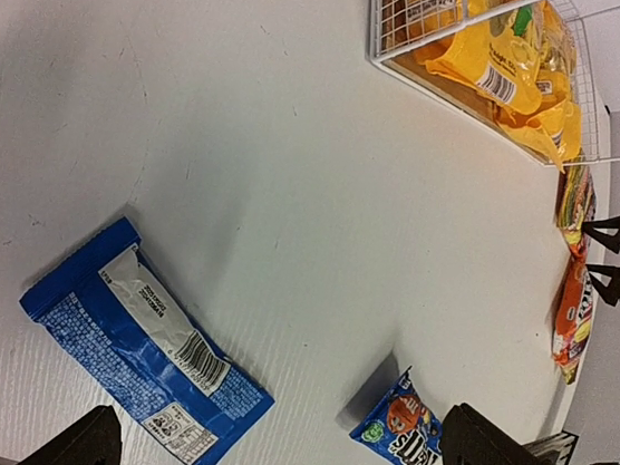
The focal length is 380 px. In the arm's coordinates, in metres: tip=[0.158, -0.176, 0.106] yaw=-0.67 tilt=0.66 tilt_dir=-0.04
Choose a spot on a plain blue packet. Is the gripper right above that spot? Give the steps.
Plain blue packet: pixel (143, 345)
Spot straight below the gripper: (178, 338)
Error right in the picture ~ -0.018 m
Error up in the picture ~ -0.001 m
Picture right, in the arm's axes = (cos(yaw), sin(yaw)) = (cos(-0.67), sin(-0.67)) = (0.784, -0.621)
Picture up, in the arm's axes = (-sin(yaw), cos(yaw)) = (0.621, 0.784)
Move = error right * picture right + error up * picture up = -0.018 * (0.784, -0.621) + (-0.001) * (0.621, 0.784) = (-0.015, 0.010) m
Target = tip + move = (0.158, -0.176) + (-0.015, 0.010) = (0.143, -0.166) m
Length of the move = sqrt((-0.015)**2 + 0.010**2) = 0.018 m
Lined up (within 0.02 m)? 0.018 < 0.02, so yes
